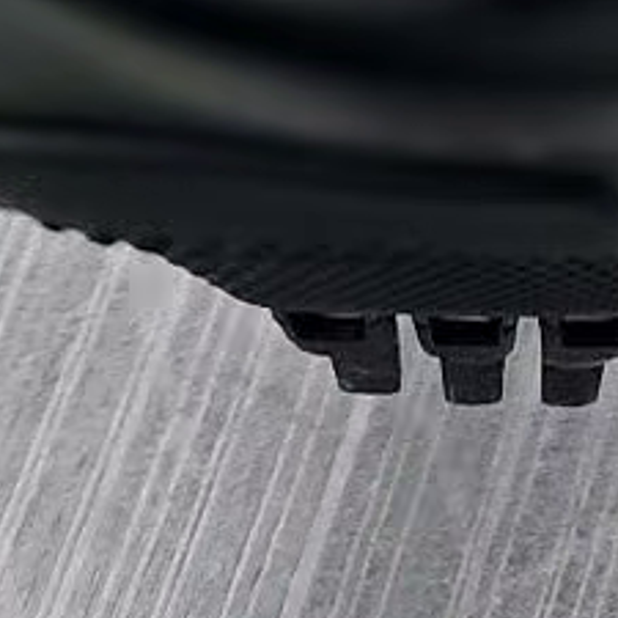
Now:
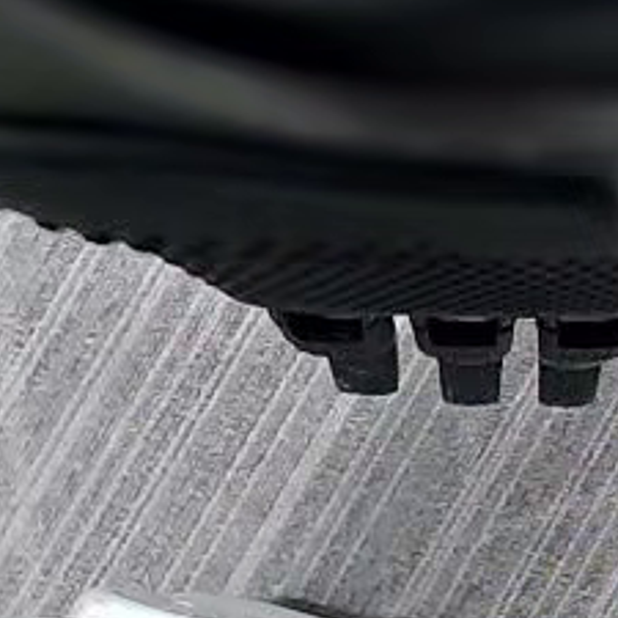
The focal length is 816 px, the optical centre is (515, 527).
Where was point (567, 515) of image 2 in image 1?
[570, 561]
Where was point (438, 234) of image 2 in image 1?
on the gripper
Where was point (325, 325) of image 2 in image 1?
on the gripper
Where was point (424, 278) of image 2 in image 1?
on the gripper
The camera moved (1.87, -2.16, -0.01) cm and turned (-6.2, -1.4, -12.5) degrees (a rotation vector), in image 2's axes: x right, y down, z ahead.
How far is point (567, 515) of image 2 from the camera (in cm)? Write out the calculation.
Match in image 1: (570, 561)
Lens distortion: small
Without the rotation = (570, 561) rotated by (6.2, 1.4, 12.5) degrees = (591, 487)
Parallax in y = 487 - 515 = -28 px
Pixels from centre = 487 - 527 = -40 px
Depth = (focal length * move down - pixels from centre * move ahead) / parallax = (816 * (-2.16) - (-40) * (-0.01)) / (-28) = (-1762.56 - 0.4) / (-28) = -1762.96 / (-28) = 63.0 cm
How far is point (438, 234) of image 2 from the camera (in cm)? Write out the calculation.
Match in image 1: it moves with the camera, so can't triangulate
Estimated depth: about 6.2 cm
